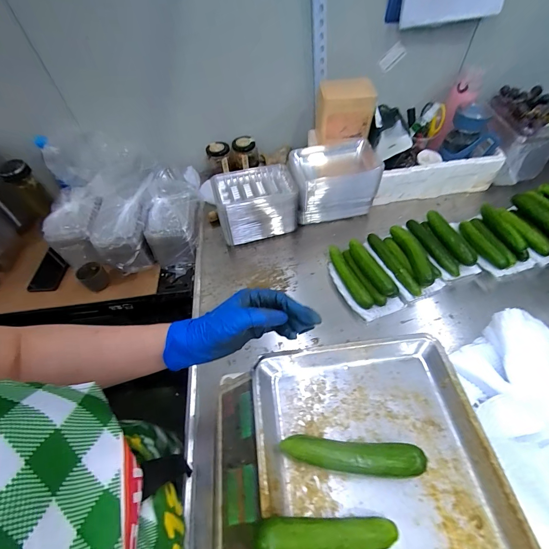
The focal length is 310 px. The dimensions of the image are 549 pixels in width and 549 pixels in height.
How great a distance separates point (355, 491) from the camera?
0.32m

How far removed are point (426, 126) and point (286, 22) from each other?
43.7cm

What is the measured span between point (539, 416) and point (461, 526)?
22.6cm

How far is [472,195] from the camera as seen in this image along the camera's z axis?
0.85 metres

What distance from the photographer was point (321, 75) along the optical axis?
0.82 metres

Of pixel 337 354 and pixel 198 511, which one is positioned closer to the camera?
pixel 337 354

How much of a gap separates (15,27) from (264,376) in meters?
0.86

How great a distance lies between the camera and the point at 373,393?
377mm

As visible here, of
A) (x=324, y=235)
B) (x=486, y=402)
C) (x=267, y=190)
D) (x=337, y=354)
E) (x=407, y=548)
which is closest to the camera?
(x=407, y=548)

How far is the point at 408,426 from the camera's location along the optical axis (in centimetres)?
35.3

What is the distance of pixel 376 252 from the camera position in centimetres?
70.2

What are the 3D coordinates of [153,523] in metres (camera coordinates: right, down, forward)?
(-0.129, 0.266, 0.331)

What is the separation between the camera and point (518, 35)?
0.74 m

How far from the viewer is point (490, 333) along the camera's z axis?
54.0 cm

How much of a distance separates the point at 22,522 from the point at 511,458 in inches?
20.28

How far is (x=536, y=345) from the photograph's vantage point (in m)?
0.52

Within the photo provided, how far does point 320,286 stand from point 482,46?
724mm

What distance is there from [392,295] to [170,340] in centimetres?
44.8

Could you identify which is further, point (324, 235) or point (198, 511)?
point (324, 235)

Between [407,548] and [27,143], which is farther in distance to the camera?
[27,143]

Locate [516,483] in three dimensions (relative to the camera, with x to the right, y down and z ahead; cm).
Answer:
(30.6, 26.5, 39.2)

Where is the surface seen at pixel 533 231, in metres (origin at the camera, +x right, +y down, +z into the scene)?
(0.581, -0.095, 0.693)

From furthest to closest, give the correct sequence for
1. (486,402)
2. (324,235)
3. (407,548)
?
(324,235)
(486,402)
(407,548)
